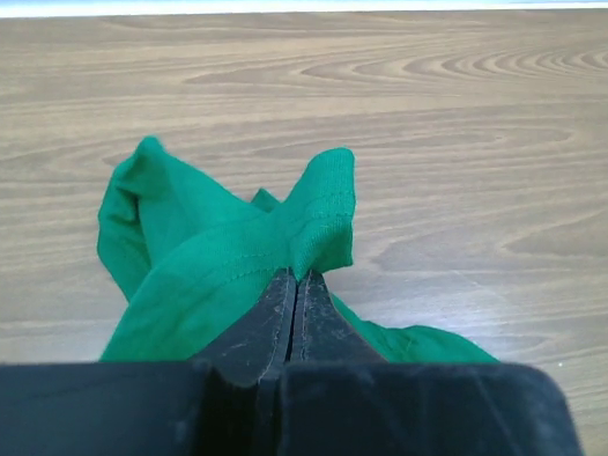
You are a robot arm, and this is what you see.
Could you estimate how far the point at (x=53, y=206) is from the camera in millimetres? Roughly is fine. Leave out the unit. 338
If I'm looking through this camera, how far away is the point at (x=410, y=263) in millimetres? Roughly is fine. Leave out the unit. 339
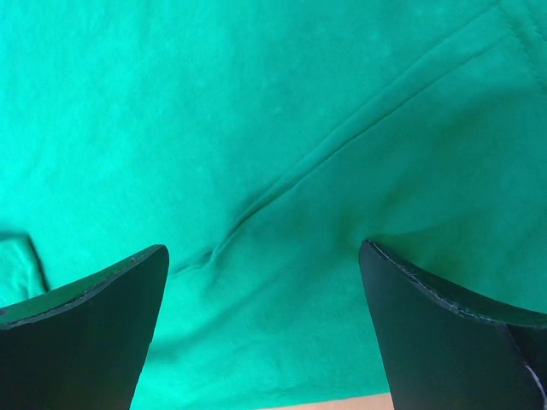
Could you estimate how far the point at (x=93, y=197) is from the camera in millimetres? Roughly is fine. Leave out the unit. 214
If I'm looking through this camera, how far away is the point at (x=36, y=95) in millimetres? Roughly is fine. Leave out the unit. 209
